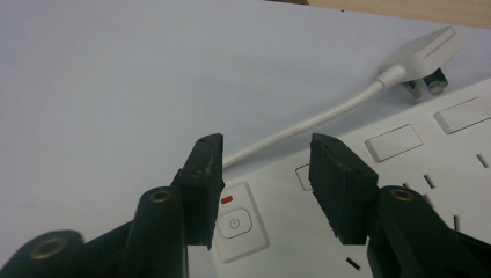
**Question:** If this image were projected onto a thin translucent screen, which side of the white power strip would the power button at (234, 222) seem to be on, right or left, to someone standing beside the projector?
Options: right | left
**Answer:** left

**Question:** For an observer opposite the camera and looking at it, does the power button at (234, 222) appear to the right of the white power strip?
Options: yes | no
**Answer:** yes

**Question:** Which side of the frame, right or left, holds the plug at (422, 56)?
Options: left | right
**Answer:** right

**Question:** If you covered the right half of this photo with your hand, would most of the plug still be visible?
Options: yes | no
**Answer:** no

